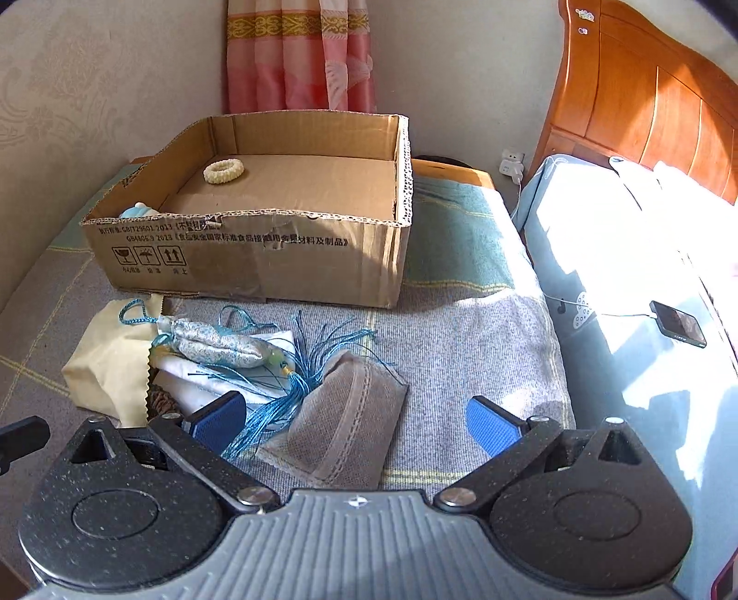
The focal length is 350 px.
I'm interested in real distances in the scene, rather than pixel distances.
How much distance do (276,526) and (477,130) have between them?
1.283 m

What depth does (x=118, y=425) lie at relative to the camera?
179 mm

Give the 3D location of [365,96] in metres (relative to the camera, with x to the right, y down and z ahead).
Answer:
(0.018, -0.603, 0.804)

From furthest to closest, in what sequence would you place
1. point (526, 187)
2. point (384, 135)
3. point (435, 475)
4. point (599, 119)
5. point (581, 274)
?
point (526, 187)
point (599, 119)
point (581, 274)
point (384, 135)
point (435, 475)

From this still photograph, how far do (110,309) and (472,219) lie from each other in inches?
13.98

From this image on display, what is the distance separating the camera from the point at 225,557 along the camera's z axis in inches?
1.63

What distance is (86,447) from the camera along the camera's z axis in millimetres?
70

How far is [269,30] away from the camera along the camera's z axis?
1.796ft

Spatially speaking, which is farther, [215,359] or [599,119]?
[599,119]

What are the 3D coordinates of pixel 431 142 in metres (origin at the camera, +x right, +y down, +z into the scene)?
(0.261, -0.625, 1.104)

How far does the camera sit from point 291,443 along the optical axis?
0.161 m

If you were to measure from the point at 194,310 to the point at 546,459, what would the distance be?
9.71 inches

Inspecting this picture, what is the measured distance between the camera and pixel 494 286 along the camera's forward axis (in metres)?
0.271

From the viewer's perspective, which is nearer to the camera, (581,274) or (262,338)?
(262,338)

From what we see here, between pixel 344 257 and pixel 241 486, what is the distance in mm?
165

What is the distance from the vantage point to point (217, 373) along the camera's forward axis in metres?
0.179

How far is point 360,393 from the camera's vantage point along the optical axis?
0.186 m

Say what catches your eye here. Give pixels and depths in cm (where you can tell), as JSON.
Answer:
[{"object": "cream ring", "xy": [223, 170]}, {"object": "phone", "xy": [678, 323]}, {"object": "silvery-blue sachet", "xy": [216, 346], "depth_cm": 17.7}, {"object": "grey mesh pouch", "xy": [341, 415]}, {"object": "sunlit bed", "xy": [622, 258], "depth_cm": 52.6}, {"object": "open cardboard box", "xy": [258, 258], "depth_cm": 21.5}]
